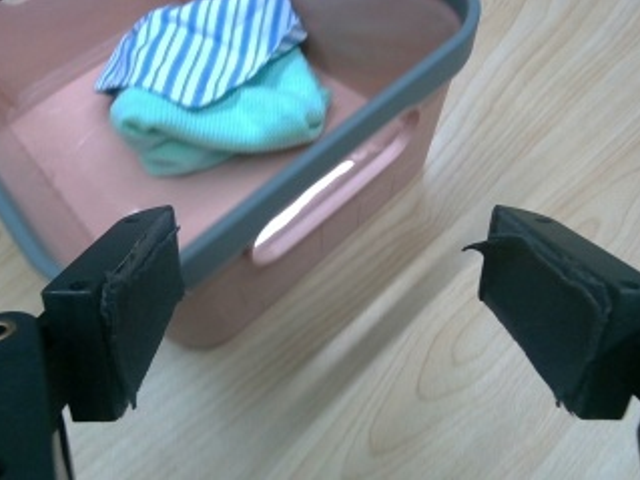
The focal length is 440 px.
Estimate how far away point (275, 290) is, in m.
0.20
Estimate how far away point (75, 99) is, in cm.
29.8
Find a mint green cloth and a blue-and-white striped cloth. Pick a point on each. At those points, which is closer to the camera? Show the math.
Mint green cloth: at (227, 119), depth ≈ 22.2 cm
Blue-and-white striped cloth: at (201, 43), depth ≈ 24.8 cm
Compare the depths: 22.2 < 24.8
Closer: mint green cloth
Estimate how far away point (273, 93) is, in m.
0.23
